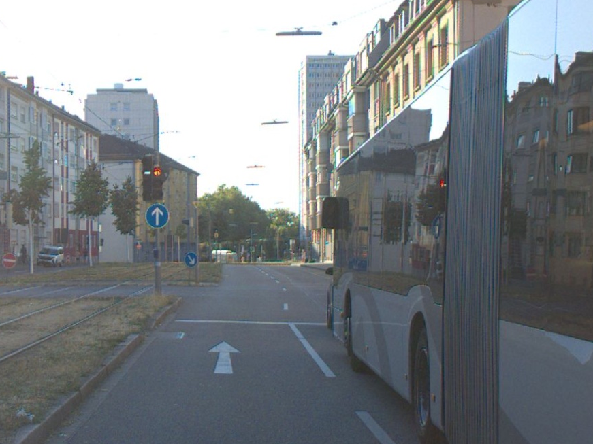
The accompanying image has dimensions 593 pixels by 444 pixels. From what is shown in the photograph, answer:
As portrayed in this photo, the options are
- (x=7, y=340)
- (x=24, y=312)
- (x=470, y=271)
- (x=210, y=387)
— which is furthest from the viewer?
(x=24, y=312)

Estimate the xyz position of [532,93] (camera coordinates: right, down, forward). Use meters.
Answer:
(1.23, -0.65, 6.01)

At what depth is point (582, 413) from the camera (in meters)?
4.95

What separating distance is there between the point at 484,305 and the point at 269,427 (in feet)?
10.6

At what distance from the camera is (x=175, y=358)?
51.0 feet

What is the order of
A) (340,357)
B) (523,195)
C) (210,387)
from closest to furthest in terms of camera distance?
1. (523,195)
2. (210,387)
3. (340,357)

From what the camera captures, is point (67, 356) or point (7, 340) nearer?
point (67, 356)

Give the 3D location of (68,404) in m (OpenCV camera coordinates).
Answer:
(-2.04, 1.56, 9.71)

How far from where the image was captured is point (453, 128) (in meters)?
7.92

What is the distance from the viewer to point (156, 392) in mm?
11765

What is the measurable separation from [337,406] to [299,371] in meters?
3.14

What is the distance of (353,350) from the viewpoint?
14.9 metres

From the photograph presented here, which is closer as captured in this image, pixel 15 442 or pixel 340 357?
pixel 15 442

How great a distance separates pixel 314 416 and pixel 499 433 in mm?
4021

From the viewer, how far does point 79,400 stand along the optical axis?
10.4m

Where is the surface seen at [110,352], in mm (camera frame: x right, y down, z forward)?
(-2484, 1670, 14563)

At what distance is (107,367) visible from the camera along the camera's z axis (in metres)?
13.0

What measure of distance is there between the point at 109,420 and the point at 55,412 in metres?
0.64

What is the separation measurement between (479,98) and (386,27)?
59717 millimetres

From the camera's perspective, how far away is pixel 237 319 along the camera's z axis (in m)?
24.4

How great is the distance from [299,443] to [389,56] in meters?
53.4

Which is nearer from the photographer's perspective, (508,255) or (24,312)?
(508,255)

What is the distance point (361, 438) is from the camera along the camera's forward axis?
917 cm
